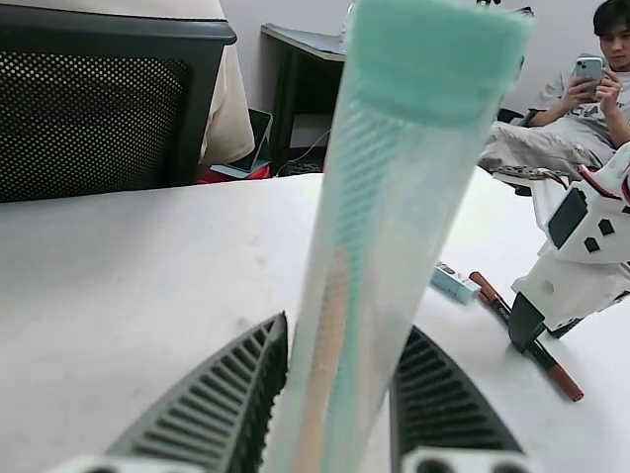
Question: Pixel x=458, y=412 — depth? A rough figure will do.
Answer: 10 centimeters

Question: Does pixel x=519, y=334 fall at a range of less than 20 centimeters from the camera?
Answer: no

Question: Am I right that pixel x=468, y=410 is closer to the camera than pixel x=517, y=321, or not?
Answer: yes

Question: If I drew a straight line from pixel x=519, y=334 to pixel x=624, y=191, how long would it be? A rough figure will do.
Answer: 13 centimeters

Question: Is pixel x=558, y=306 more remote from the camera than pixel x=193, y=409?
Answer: yes

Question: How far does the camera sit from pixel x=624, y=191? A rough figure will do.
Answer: 28 centimeters

